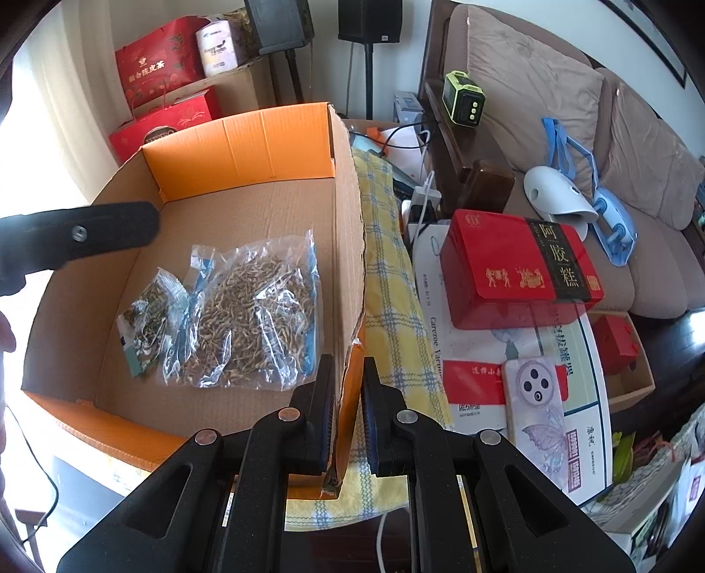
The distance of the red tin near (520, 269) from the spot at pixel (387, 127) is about 24.2 in.
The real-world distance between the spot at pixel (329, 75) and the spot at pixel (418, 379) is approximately 39.5 in.
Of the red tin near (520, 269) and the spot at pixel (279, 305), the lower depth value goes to the spot at pixel (279, 305).
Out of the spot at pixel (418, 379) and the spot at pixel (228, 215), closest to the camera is the spot at pixel (418, 379).
